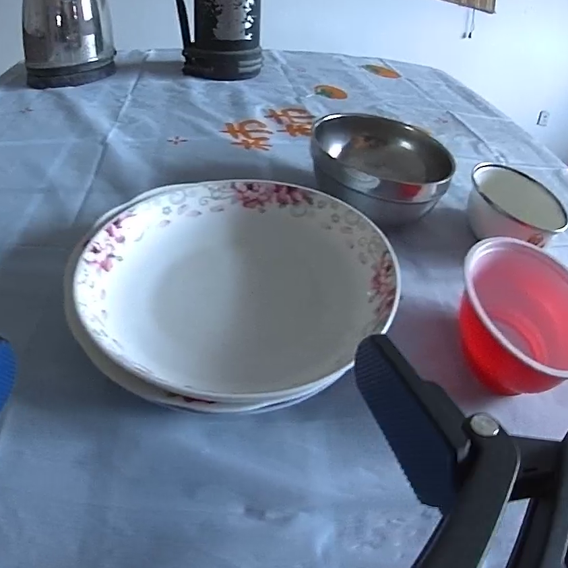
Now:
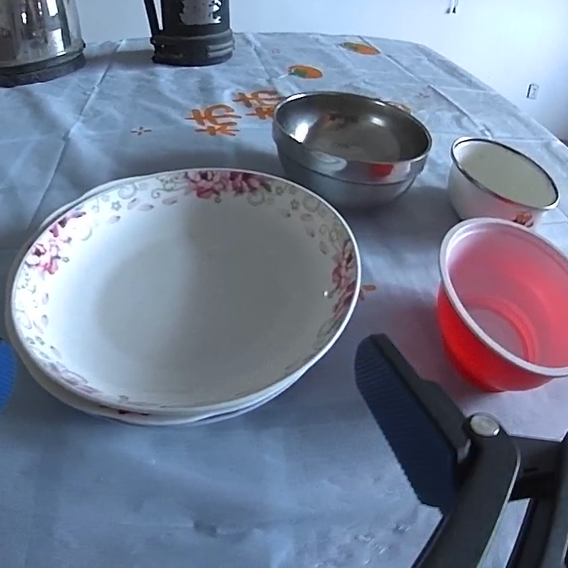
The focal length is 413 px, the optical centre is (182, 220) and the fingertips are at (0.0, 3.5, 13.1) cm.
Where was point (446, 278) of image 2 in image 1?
[469, 290]
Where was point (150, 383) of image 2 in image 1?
[208, 374]
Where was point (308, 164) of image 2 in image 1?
[343, 181]
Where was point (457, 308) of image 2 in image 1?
[479, 316]
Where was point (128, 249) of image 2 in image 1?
[178, 252]
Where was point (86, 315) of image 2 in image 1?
[143, 311]
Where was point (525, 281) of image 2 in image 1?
[537, 297]
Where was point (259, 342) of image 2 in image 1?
[302, 342]
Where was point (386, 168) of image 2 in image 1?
[414, 189]
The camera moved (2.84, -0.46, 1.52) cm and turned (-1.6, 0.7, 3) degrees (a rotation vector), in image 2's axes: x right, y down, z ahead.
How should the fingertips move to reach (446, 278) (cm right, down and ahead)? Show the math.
In image 1: (469, 290)
Lens distortion: too large to triangulate
Depth by eye ≈ 17.7 cm
Right of the camera ≈ 13.4 cm
Down from the camera ≈ 2.9 cm
Offset = (right, down, depth) − fingertips = (13.4, 2.9, 17.7) − (0.0, 3.5, 13.1) = (13.4, -0.6, 4.6) cm
Between the fingers? no
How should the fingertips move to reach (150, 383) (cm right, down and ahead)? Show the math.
In image 1: (208, 374)
Lens distortion: small
Without the rotation = (208, 374) rotated by (1.6, -0.7, -3) degrees = (210, 359)
Disparity in x = 210 − 150 = 60 px
Pixels from centre = 210 − 182 = 28 px
Depth = (focal length × move right − pixels from centre × move ahead) ÷ disparity = (413 × 2.84 − 28 × 1.52) ÷ 60 = (1172.92 − 42.56) ÷ 60 = 1130.36 ÷ 60 = 18.8 cm
Right of the camera ≈ -1.5 cm
Down from the camera ≈ 7.8 cm
Offset = (right, down, depth) − fingertips = (-1.5, 7.8, 18.8) − (0.0, 3.5, 13.1) = (-1.5, 4.3, 5.7) cm
Between the fingers? no
